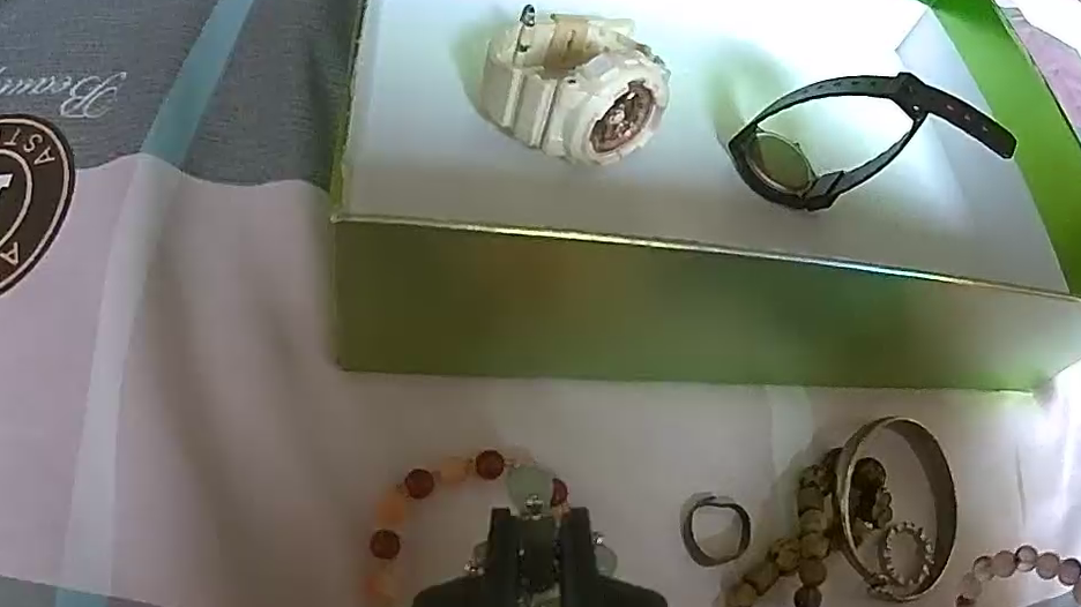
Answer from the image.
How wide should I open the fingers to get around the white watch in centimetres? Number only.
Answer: 6.0
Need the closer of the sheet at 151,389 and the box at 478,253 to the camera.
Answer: box
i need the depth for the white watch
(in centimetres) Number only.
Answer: 20.5
